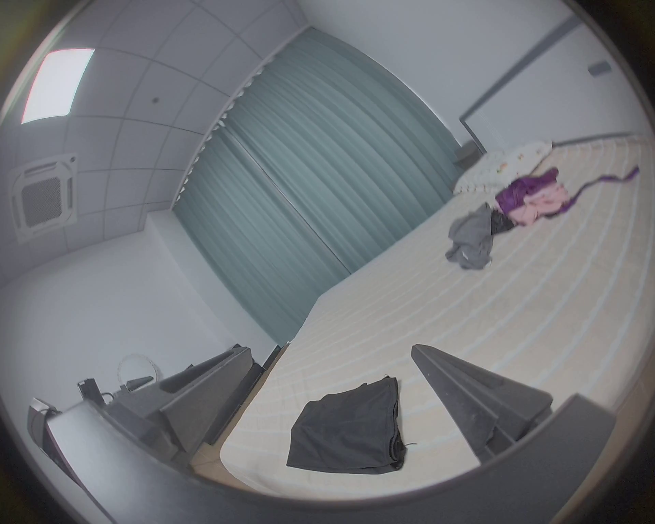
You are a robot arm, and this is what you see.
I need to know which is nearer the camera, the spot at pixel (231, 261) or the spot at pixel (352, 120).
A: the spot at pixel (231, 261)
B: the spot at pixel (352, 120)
B

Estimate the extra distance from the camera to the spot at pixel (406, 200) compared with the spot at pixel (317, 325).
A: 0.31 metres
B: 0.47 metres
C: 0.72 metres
B

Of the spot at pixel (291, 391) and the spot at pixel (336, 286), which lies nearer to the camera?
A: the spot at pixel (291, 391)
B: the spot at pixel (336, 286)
A

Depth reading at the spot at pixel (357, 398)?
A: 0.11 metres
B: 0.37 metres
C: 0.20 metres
B

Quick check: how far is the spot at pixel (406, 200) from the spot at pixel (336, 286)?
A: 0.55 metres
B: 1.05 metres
B

